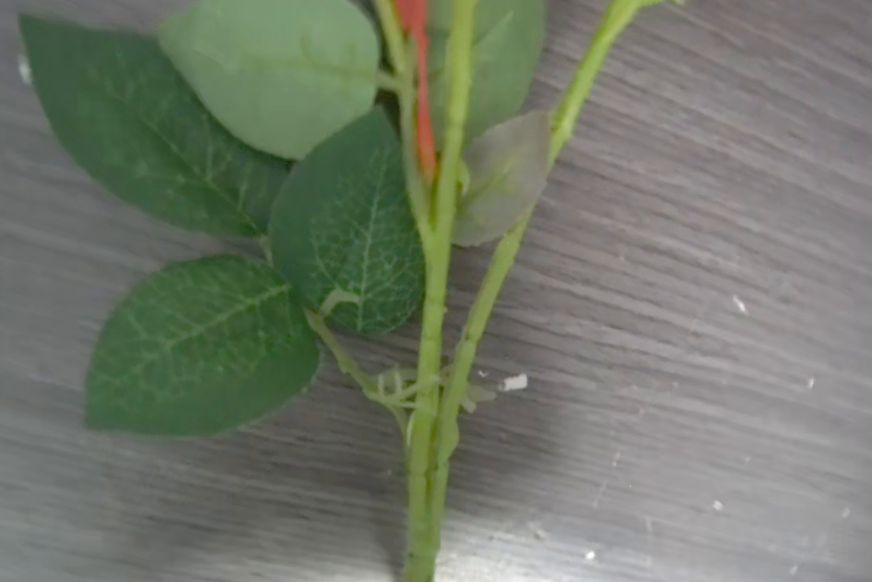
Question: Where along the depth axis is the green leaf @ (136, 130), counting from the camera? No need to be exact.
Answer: About 9 centimetres from the camera.

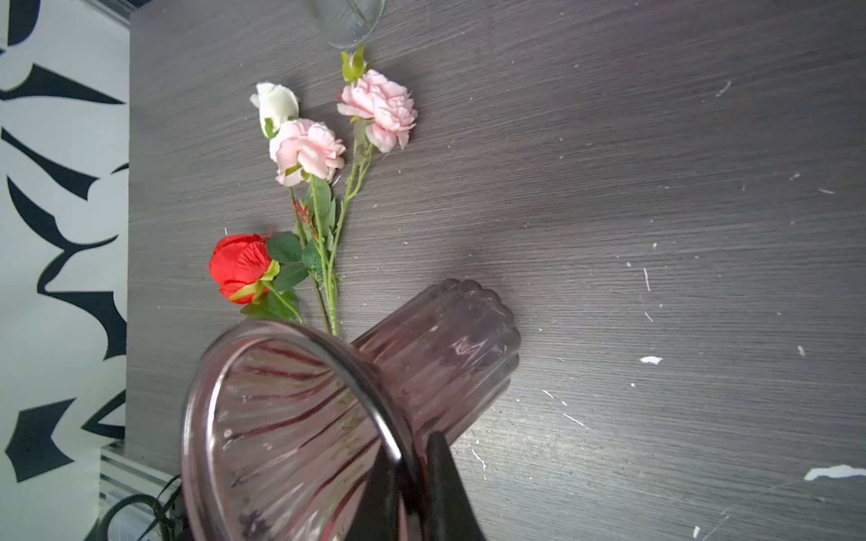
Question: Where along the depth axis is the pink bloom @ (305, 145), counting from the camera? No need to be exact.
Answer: About 31 centimetres from the camera.

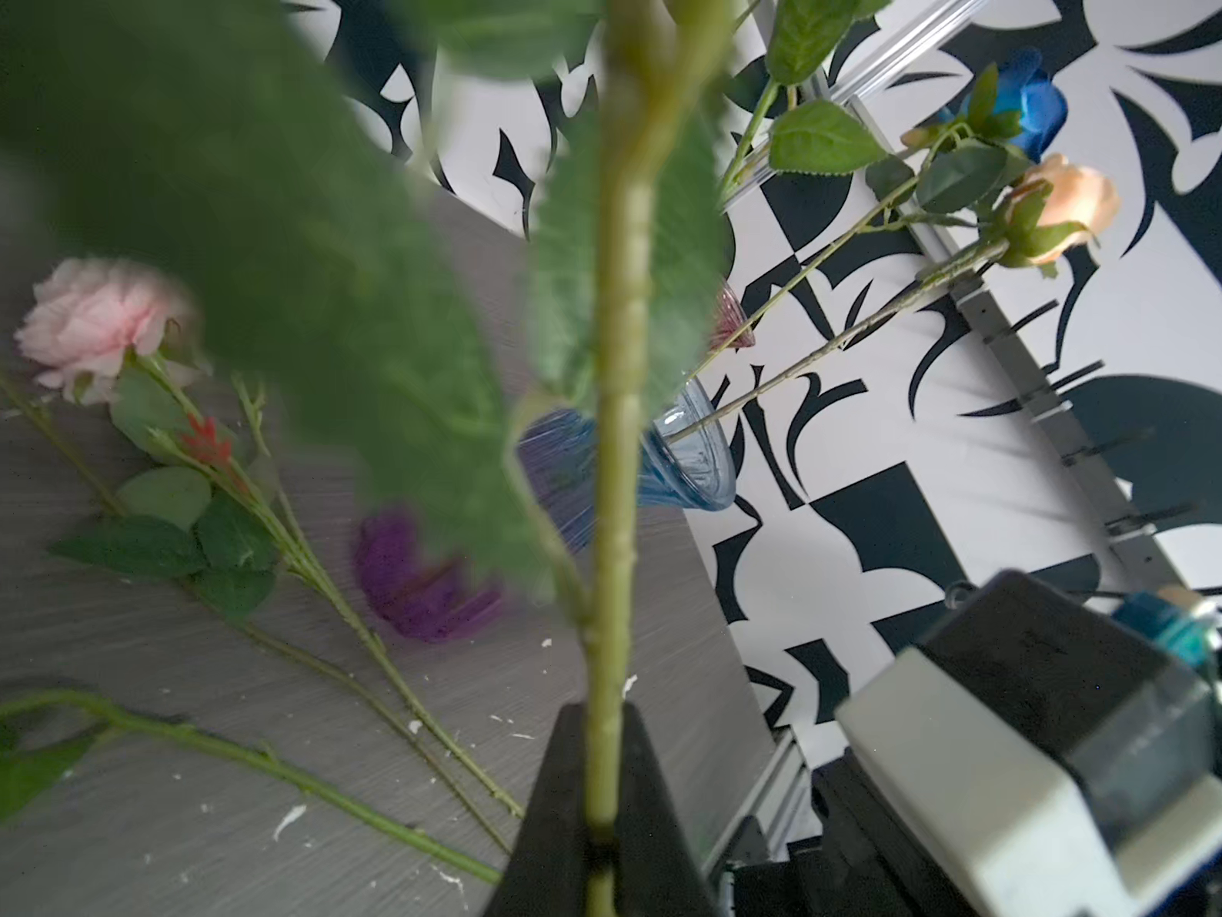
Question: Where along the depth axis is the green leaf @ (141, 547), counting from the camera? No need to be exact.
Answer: About 23 centimetres from the camera.

